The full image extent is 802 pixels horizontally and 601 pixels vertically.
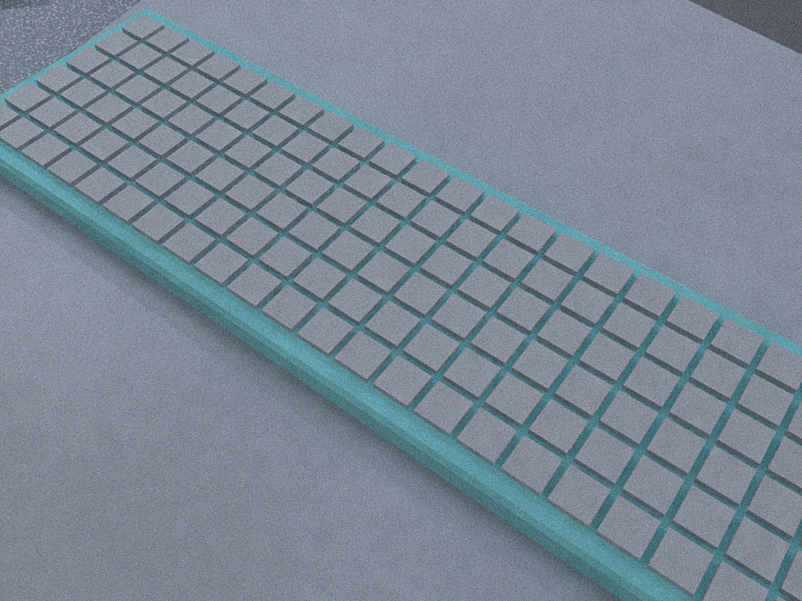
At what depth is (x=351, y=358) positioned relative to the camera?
0.999 ft

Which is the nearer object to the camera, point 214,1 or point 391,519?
point 391,519

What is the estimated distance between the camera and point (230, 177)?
0.363 meters

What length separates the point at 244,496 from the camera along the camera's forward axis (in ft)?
0.944

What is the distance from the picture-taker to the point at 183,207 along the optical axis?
1.150 feet

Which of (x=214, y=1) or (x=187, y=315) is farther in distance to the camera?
(x=214, y=1)

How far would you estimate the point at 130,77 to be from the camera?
40.7 cm

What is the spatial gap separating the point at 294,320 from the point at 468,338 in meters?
0.070

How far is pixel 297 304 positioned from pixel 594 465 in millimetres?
131

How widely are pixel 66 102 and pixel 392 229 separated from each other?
18.6 cm

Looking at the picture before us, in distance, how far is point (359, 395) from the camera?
29.8cm

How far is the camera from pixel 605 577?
26.3cm

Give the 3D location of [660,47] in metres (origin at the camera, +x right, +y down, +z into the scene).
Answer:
(0.150, -0.147, 0.458)

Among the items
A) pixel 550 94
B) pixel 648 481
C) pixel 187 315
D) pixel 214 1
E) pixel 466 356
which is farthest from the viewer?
pixel 214 1

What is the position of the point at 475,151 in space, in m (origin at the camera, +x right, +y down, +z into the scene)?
(0.038, -0.076, 0.401)

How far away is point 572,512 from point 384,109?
24.0 cm

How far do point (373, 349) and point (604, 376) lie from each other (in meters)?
0.089

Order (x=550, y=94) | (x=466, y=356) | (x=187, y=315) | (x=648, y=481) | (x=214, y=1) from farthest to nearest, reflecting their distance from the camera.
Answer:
(x=214, y=1) → (x=550, y=94) → (x=187, y=315) → (x=466, y=356) → (x=648, y=481)

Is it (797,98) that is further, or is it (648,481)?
(797,98)

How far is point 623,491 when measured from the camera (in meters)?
0.276

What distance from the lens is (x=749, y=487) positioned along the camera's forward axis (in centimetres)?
27.9

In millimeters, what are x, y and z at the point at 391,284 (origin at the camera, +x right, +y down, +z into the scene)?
(-4, -7, 327)

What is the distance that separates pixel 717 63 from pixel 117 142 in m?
0.328
